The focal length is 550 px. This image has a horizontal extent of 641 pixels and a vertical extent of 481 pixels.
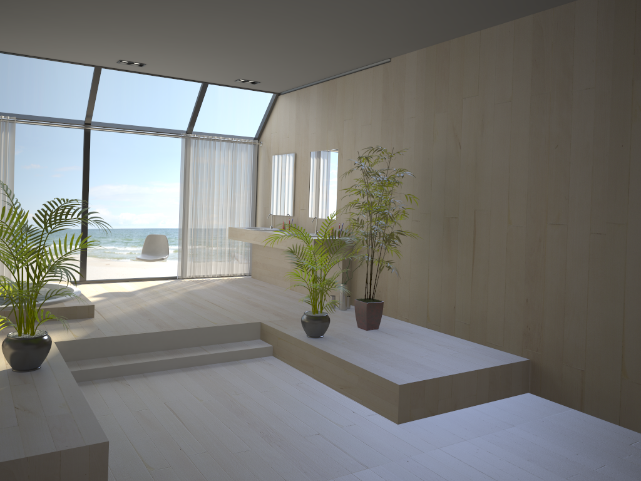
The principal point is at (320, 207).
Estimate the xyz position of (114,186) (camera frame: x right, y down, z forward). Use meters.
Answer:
(-6.39, -0.63, 17.22)

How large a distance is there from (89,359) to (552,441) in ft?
11.6

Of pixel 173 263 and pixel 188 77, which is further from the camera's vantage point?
pixel 173 263

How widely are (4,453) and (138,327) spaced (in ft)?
8.19

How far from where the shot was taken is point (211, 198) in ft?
26.8

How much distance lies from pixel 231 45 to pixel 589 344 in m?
4.21

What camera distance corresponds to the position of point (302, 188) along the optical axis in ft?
24.5

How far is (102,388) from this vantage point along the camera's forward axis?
4.17 m

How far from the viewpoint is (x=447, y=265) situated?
518cm

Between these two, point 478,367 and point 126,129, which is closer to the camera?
point 478,367

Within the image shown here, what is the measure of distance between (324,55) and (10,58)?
13470mm

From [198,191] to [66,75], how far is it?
35.8 feet

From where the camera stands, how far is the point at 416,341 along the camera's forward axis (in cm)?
484

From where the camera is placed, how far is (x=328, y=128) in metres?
6.95

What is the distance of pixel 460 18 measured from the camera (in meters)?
4.61

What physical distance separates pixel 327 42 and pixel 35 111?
44.7ft

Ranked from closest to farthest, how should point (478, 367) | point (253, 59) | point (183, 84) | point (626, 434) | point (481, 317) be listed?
point (626, 434), point (478, 367), point (481, 317), point (253, 59), point (183, 84)

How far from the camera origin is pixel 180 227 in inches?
312

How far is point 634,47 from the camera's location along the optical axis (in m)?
3.76

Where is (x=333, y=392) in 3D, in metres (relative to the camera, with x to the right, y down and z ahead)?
(0.10, 1.42, 4.26)

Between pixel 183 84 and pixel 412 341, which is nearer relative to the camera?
pixel 412 341

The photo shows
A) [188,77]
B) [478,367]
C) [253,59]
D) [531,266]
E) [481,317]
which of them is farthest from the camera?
[188,77]

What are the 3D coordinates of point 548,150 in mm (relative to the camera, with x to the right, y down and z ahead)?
(1767, -439, 4303)
